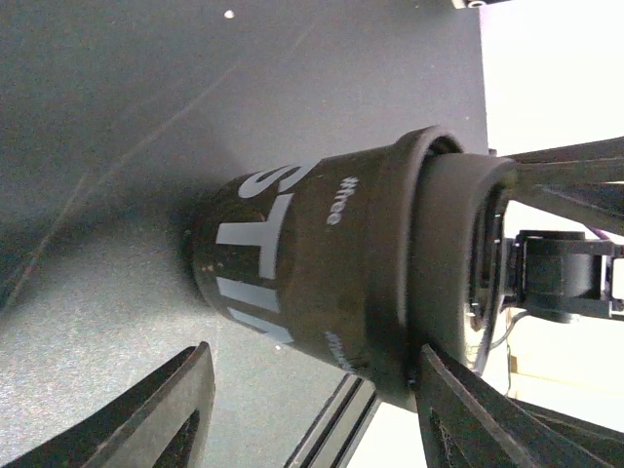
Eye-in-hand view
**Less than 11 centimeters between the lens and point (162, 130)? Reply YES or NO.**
NO

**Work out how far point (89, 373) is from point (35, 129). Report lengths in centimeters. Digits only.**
7.9

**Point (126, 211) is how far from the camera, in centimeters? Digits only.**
13.4

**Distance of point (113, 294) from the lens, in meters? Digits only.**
0.132

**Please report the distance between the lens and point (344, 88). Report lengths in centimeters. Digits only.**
24.9

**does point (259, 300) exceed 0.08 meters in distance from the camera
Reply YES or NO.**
YES

